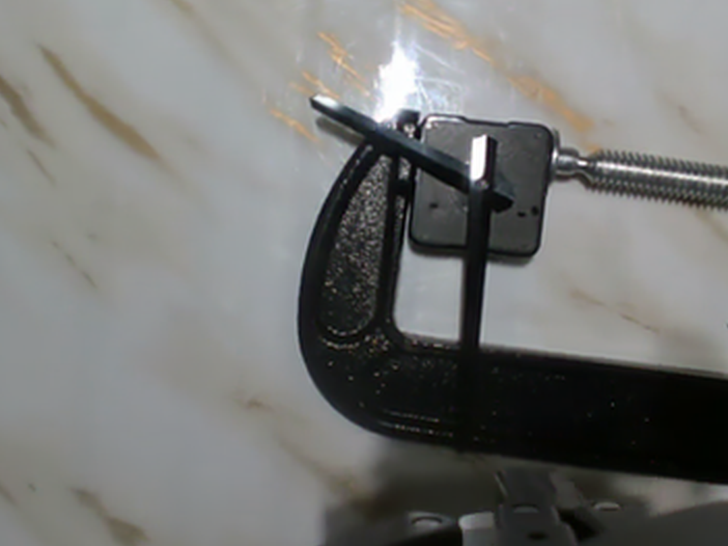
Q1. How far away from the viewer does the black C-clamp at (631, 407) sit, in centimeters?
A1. It's roughly 39.9 cm from the lens.

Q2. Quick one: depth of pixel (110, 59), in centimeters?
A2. Somewhere near 41.7 cm.

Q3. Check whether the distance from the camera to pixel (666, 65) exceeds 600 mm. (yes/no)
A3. no

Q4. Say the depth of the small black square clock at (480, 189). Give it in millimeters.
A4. Maybe 381 mm.

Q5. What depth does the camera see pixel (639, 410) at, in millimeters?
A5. 399 mm or so.

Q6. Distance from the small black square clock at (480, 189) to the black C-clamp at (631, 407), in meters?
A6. roughly 0.114 m

